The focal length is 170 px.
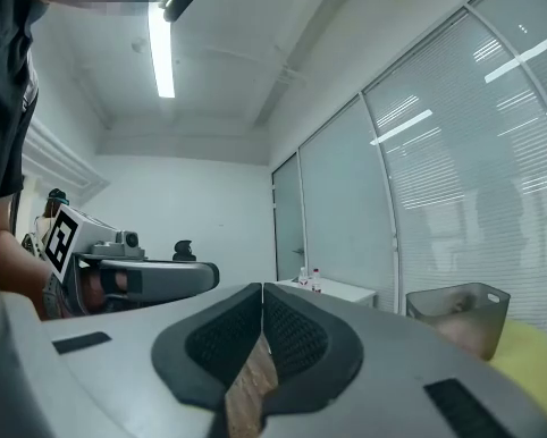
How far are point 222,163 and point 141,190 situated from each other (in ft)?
4.547

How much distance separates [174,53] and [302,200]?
2506mm

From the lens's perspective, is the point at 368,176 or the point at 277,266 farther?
the point at 277,266

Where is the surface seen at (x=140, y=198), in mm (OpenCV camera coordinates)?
(-2011, -271, 2153)

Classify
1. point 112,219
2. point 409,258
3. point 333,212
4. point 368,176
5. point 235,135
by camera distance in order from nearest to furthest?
point 409,258 < point 368,176 < point 333,212 < point 112,219 < point 235,135

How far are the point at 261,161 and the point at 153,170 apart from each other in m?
1.847

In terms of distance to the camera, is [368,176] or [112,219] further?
[112,219]

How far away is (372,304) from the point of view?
1158 millimetres

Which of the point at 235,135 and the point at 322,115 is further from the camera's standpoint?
the point at 235,135

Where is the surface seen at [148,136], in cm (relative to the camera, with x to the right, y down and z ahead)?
(-210.8, -134.1, 224.3)

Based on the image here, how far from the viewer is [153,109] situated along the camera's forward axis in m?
2.148

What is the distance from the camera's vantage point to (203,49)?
1413mm

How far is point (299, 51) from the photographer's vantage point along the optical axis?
1672mm

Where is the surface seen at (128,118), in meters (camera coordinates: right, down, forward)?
(-2.555, -1.713, 2.108)

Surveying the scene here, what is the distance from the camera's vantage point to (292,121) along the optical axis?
7.353 feet

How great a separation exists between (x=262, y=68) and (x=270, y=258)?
289.7 centimetres

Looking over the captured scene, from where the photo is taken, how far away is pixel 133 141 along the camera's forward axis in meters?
2.143

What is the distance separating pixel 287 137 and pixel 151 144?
224.2 centimetres

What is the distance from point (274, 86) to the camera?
89.18 inches

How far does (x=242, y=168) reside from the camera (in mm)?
2824

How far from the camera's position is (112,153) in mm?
1994

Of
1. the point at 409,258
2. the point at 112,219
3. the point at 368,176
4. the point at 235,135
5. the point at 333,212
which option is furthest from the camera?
the point at 235,135

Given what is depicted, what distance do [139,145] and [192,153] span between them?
93.9cm
